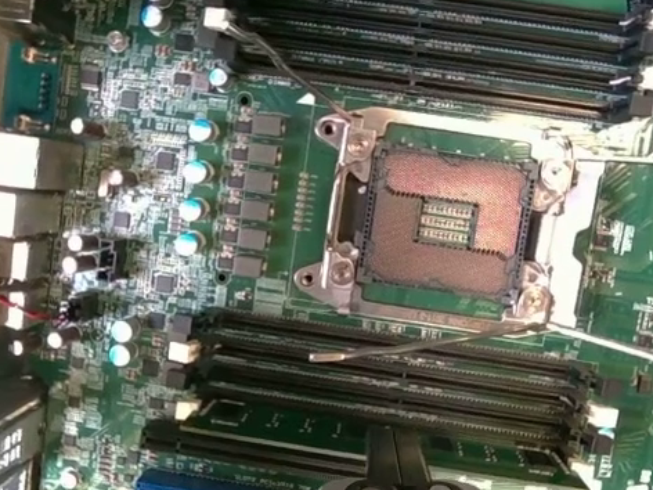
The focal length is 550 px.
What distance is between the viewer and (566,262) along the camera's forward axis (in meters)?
0.186

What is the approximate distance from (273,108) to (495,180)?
8.6cm

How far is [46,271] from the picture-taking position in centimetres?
21.3

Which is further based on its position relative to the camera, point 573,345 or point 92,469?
point 92,469

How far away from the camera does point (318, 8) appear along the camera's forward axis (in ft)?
0.639

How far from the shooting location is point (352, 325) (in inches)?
8.12

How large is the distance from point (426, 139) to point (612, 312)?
0.094 m

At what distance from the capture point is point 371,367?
204 mm

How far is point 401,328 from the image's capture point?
0.204 m

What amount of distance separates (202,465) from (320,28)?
6.82 inches

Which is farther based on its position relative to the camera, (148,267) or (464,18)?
(148,267)

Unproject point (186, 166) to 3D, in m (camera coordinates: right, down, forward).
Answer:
(-0.051, -0.028, 0.198)

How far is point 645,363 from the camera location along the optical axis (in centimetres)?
19.8

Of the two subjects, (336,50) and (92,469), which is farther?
(92,469)

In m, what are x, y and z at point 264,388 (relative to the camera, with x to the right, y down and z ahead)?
(-0.023, 0.055, 0.209)

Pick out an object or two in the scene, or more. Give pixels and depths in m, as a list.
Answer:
- ram [320,428]: 0.194 m
- bare CPU socket [444,224]: 0.199 m

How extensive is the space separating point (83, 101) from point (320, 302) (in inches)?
4.63

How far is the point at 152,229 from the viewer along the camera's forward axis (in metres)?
0.210
